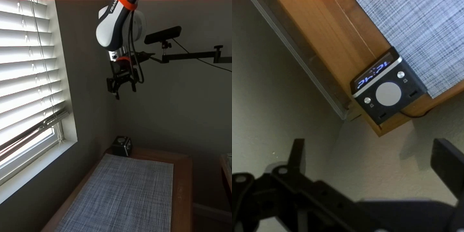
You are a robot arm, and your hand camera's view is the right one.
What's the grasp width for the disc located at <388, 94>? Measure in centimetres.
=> 4.0
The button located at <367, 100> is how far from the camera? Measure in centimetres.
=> 38.8
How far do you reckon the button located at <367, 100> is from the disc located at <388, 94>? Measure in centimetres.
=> 3.4
